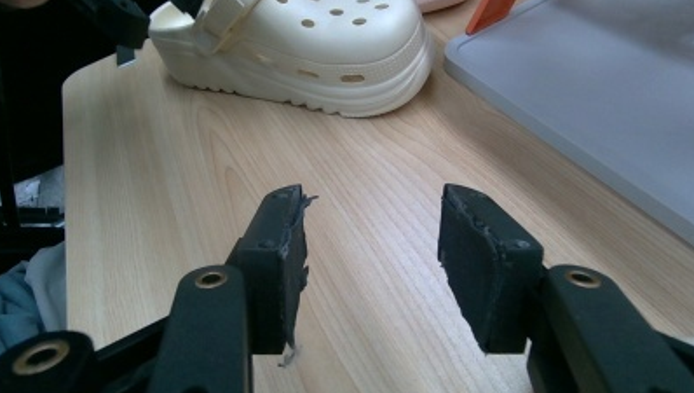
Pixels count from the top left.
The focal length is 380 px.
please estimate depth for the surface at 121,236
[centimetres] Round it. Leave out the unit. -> 26
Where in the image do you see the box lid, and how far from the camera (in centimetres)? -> 602,82, 25 centimetres
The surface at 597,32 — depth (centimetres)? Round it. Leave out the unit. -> 28
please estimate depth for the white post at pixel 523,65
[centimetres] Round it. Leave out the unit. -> Not found
